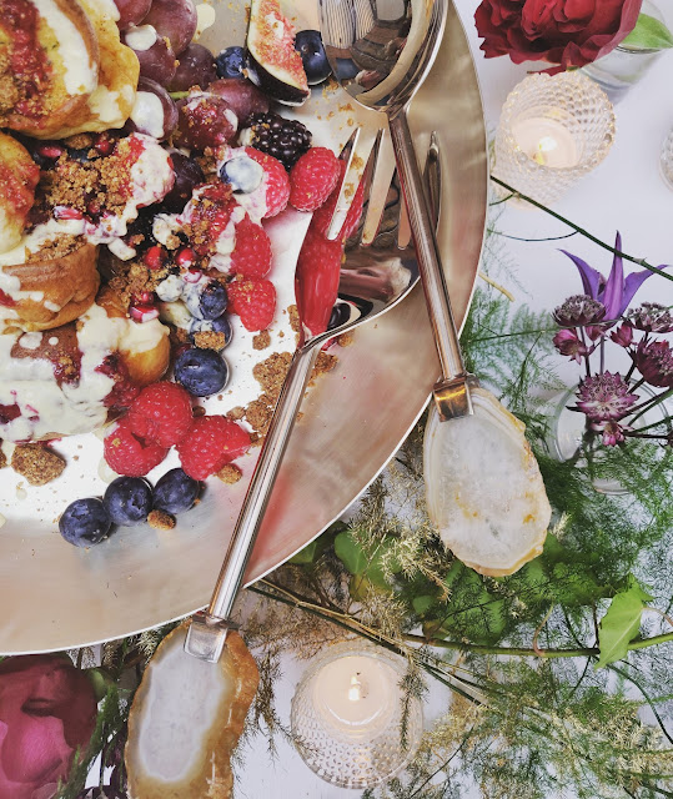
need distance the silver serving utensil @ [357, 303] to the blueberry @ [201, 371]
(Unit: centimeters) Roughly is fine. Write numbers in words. Seven centimetres.
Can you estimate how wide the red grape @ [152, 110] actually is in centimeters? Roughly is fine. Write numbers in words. Two centimetres.
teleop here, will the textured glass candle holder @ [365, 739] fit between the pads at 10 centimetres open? Yes.
